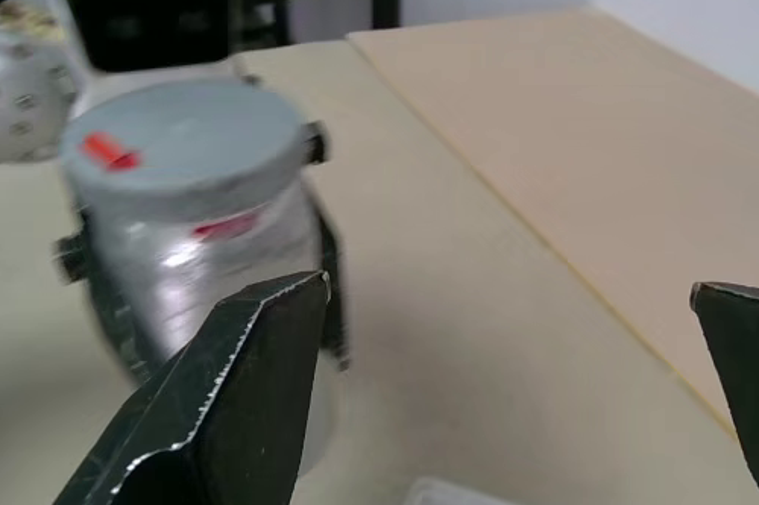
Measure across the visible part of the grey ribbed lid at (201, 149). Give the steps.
Physical span ~ 4.8 cm
Opposite edges: (63, 161), (300, 142)
Apparent span = sqrt((300 - 63)**2 + (161 - 142)**2) = 238 px
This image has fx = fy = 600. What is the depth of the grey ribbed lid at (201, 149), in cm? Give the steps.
Distance = focal length * physical span / apparent span = 600 * 4.8 / 238 = 12.1 cm
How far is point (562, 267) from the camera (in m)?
0.436
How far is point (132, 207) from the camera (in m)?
0.118
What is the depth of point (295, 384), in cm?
8.2
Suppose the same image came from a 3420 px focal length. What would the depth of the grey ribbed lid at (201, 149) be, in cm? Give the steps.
Distance = focal length * physical span / apparent span = 3420 * 4.8 / 238 = 69.0 cm
